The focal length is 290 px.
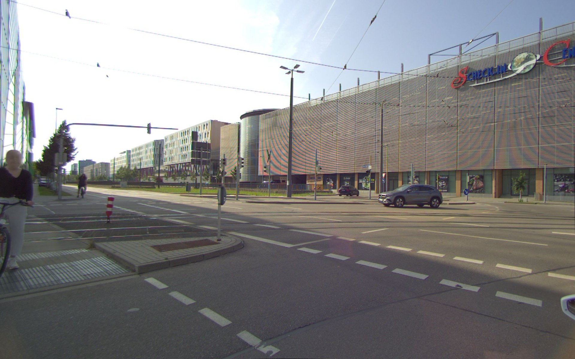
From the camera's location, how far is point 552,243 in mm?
7123

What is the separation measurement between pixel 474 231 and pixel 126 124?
23664 mm

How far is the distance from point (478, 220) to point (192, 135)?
2451 centimetres

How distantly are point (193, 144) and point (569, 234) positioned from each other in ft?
88.4

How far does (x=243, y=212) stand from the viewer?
1330 cm

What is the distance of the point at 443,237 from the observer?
766cm

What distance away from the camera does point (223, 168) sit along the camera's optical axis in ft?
79.8

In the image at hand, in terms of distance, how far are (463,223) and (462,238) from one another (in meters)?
3.33

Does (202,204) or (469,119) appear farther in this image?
(469,119)

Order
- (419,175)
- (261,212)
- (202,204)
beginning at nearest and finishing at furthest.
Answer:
(261,212)
(202,204)
(419,175)

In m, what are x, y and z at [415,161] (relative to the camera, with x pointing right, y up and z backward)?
(23.77, 3.73, -55.83)

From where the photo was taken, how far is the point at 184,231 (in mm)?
7867

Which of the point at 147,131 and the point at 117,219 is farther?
the point at 147,131

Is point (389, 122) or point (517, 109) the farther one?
point (389, 122)

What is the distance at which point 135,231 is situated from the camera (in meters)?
7.72

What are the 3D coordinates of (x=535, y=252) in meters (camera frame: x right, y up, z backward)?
(5.06, -1.41, -6.07)

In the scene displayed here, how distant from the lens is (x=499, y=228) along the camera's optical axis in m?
9.53

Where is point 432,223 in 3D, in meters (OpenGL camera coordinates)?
(5.12, -1.43, -10.56)

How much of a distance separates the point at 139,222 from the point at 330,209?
9.41m

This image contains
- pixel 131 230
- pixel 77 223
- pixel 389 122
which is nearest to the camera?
pixel 131 230

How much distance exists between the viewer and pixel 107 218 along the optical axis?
378 inches

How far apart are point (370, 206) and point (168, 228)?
13050mm

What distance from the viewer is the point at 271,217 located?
11571 mm
